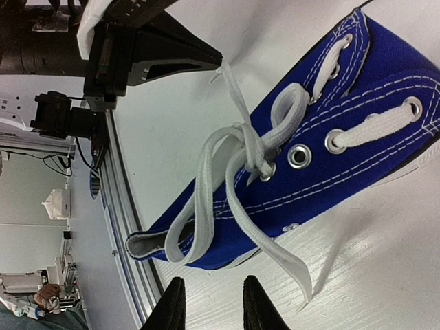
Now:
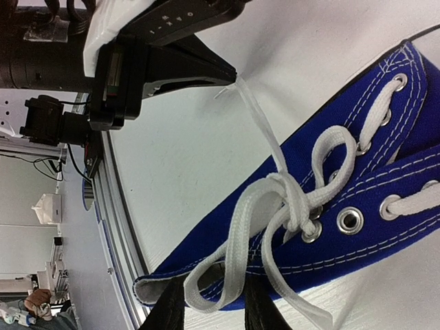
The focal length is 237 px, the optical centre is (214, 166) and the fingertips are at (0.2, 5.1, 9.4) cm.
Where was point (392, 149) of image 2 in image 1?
[338, 94]
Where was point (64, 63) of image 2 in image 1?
[66, 50]
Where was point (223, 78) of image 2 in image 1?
[208, 60]
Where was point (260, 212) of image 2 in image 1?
[222, 158]
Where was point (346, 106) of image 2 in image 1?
[305, 69]
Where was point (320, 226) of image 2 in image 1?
[275, 165]
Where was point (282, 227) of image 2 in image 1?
[244, 170]
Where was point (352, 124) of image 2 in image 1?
[309, 83]
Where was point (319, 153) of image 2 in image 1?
[278, 108]
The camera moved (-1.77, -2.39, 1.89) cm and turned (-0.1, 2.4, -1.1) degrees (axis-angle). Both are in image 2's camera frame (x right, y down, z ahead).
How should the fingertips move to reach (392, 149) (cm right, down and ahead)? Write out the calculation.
In image 1: (338, 94)
Lens distortion: too large to triangulate
Depth ≈ 7.5 cm
Right of the camera ≈ 6.9 cm
Down from the camera ≈ -0.6 cm
From the fingertips = (right, down, depth) - fingertips = (6.9, -0.6, 7.5) - (0.2, 5.1, 9.4) = (6.7, -5.7, -1.9) cm
If I closed now, would that point be between the fingertips? no
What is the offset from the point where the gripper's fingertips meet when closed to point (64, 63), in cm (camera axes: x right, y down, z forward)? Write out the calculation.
In image 1: (66, 50)
Lens distortion: too large to triangulate
Depth ≈ 10.8 cm
Right of the camera ≈ -8.5 cm
Down from the camera ≈ -5.8 cm
From the fingertips = (right, down, depth) - fingertips = (-8.5, -5.8, 10.8) - (0.2, 5.1, 9.4) = (-8.7, -10.9, 1.4) cm
If I closed now, would that point be between the fingertips? no
